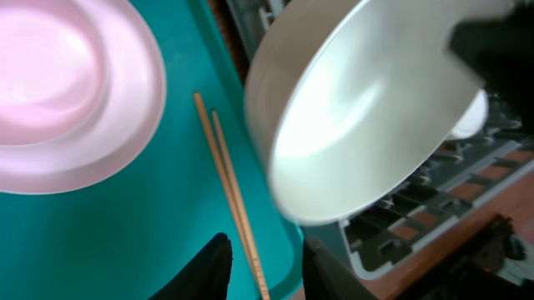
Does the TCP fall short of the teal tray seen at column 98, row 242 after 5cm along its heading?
Yes
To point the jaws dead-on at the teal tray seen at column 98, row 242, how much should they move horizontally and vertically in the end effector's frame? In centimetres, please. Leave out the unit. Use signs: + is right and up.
[-16.1, -11.9]
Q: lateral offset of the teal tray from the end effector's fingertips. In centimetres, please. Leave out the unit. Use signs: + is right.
-16.1
